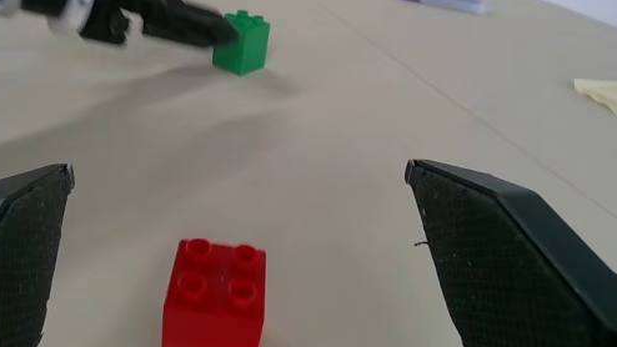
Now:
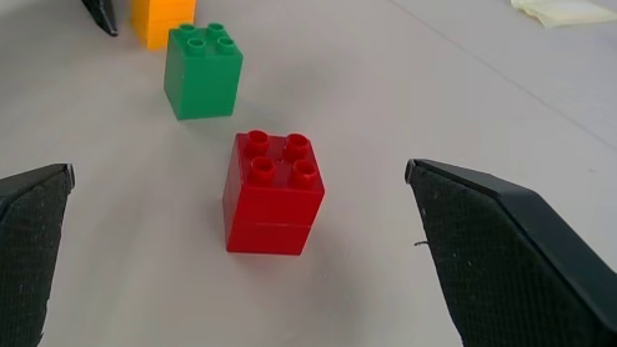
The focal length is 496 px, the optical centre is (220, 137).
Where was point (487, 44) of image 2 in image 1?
[539, 135]
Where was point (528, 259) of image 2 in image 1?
on the gripper
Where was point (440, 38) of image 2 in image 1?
[482, 127]
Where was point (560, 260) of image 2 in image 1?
on the gripper
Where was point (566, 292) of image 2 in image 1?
on the gripper
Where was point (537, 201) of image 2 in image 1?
on the gripper
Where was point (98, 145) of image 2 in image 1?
hidden
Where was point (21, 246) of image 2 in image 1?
on the gripper
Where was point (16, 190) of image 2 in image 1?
on the gripper
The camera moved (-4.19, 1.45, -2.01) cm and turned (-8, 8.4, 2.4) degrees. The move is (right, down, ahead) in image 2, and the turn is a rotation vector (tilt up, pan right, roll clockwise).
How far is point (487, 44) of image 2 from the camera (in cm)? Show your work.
In image 1: (539, 135)
Lens distortion: small
With the camera's turn undone = (539, 135) rotated by (8, -8.4, -2.4) degrees = (446, 57)
Shift in x = 446 − 487 = -41 px
Pixels from centre = 446 − 220 = 226 px
Depth = (focal length × move right − pixels from centre × move ahead) / shift = (496 × (-4.19) − 226 × (-2.01)) / (-41) = (-2078.24 − (-454.26)) / (-41) = -1623.98 / (-41) = 39.6 cm
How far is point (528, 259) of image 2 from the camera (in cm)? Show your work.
In image 1: it moves with the camera, so can't triangulate
Estimated depth ≈ 6.7 cm
